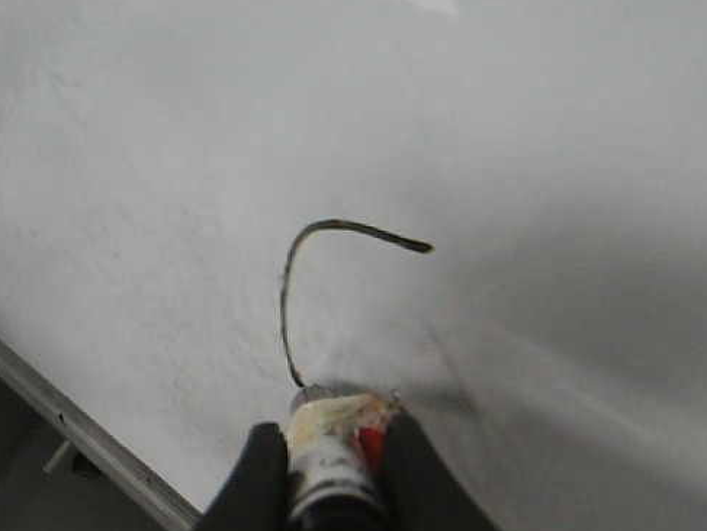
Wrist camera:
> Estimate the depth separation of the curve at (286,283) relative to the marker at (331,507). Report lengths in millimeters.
134 mm
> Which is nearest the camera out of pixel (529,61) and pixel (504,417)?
pixel (529,61)
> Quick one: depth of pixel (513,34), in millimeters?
159 mm
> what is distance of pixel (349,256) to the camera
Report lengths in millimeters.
201 mm
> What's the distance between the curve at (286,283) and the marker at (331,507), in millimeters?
138 mm
